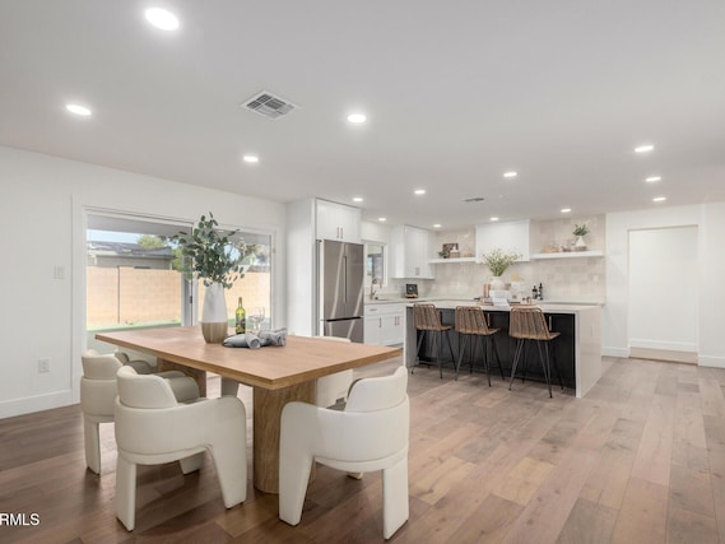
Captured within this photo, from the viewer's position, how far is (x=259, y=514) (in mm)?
1971

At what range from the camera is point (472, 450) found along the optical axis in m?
2.78

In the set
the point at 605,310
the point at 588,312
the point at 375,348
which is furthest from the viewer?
the point at 605,310

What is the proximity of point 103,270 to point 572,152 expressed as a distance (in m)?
4.79

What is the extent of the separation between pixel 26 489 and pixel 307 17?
2.96m

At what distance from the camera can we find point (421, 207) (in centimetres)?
597

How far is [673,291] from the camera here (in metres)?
6.88

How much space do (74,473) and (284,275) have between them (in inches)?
143

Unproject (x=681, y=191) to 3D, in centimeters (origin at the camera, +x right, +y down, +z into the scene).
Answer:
(404, -102, 501)

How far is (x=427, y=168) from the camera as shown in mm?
4014

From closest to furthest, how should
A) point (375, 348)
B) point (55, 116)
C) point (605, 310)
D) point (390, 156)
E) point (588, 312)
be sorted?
point (375, 348) → point (55, 116) → point (390, 156) → point (588, 312) → point (605, 310)

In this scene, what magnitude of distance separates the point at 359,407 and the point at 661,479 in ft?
6.72

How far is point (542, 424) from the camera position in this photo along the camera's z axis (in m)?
3.30

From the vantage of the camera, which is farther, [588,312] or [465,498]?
[588,312]

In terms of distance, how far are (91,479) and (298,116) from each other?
8.74ft

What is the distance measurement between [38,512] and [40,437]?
1280mm

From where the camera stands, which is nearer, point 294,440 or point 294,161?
point 294,440

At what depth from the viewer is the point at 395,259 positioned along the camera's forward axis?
310 inches

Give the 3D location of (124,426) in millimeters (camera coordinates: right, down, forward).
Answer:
(-1115, 720, 1805)

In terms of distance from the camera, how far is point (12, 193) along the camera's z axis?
347 centimetres

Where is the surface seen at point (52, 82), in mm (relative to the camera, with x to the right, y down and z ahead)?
(-1830, -1122, 2273)

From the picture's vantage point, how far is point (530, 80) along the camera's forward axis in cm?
227

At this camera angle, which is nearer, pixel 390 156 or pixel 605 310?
pixel 390 156
